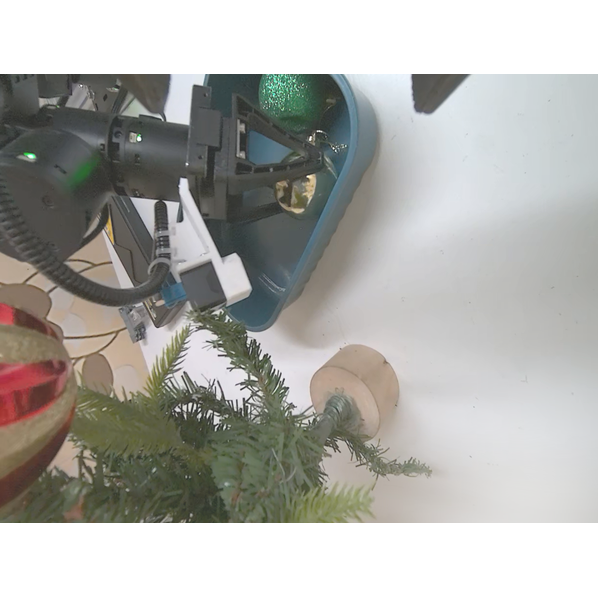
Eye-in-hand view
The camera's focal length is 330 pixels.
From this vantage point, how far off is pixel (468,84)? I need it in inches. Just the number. 8.9
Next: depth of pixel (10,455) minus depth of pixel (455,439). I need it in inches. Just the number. -8.5
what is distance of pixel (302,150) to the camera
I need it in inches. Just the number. 10.2
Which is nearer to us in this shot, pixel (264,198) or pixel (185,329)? pixel (185,329)
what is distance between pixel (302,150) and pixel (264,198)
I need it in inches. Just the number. 2.4
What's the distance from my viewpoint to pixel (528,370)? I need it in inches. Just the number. 10.3
